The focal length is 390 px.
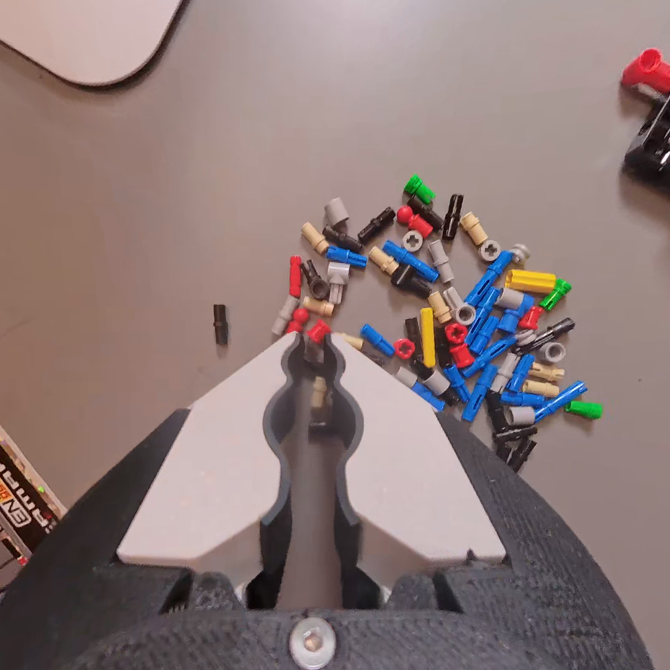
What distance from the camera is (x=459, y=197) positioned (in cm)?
15.6

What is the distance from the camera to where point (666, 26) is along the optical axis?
0.162 m

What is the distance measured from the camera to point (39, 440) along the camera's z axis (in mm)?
159

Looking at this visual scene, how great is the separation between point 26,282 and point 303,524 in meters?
0.153

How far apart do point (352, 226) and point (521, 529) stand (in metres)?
0.123

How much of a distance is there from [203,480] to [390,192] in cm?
13.0

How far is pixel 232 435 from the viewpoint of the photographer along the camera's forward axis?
85 mm

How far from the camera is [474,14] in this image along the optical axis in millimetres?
161

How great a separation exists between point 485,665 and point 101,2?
0.728 ft

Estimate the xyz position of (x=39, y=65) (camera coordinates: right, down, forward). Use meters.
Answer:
(-0.115, -0.102, 0.158)

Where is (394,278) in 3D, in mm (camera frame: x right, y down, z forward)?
(22, -20, 155)

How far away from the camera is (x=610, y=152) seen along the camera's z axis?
0.162 meters

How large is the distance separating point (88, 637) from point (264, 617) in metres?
0.025

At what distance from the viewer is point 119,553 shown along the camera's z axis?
0.059 m

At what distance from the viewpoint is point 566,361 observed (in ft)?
0.533

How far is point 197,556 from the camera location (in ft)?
0.194

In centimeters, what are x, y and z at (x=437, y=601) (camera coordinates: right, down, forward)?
(1.6, 4.1, 5.7)
